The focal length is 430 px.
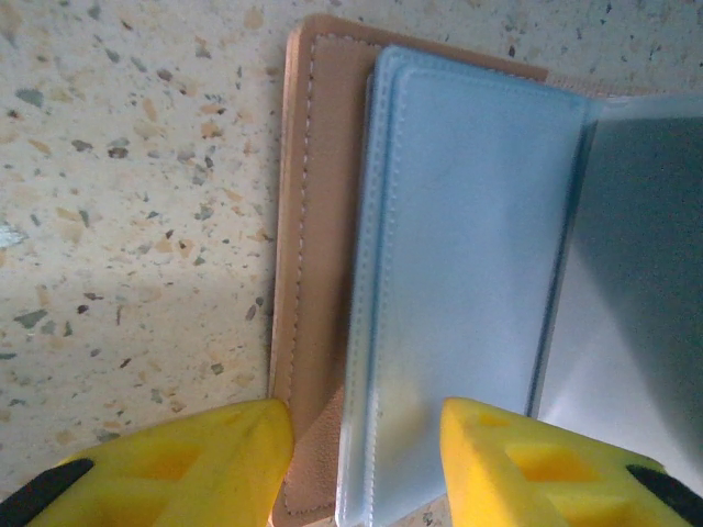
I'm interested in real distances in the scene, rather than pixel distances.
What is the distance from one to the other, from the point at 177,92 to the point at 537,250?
79 millimetres

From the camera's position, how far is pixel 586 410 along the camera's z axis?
4.14 inches

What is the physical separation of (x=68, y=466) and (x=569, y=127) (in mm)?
109

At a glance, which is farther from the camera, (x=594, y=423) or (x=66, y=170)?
(x=594, y=423)

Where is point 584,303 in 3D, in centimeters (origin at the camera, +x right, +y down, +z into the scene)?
(5.6, 1.0, 10.1)

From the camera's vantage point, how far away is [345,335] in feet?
0.289

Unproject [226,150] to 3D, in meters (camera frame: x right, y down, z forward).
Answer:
(-0.021, -0.019, 0.073)

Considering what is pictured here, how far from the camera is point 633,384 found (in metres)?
0.095

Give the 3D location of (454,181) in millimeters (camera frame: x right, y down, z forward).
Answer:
(19, -15, 78)

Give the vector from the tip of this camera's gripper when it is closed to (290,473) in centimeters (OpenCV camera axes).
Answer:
(-1.5, 1.2, 0.0)

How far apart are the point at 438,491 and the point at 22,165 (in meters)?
0.107

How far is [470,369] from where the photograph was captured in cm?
9.5

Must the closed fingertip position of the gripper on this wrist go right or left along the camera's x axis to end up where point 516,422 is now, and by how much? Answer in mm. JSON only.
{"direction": "right", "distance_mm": 28}

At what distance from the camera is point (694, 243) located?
8.1 centimetres

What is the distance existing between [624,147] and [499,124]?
0.031m

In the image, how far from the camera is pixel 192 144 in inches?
2.76

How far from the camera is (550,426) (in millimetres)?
74

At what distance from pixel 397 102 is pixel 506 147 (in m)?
0.027

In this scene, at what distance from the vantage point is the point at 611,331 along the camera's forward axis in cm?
9.8

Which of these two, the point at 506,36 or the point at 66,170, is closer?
the point at 66,170

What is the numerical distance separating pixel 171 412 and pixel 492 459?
5.8cm

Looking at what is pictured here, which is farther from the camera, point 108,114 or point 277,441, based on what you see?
point 277,441

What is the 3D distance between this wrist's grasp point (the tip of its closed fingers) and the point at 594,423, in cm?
5.9

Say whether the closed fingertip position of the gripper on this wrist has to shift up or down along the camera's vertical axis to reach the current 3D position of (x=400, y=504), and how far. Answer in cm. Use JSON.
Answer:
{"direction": "down", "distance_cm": 2.2}

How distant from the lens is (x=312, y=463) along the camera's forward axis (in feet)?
0.312
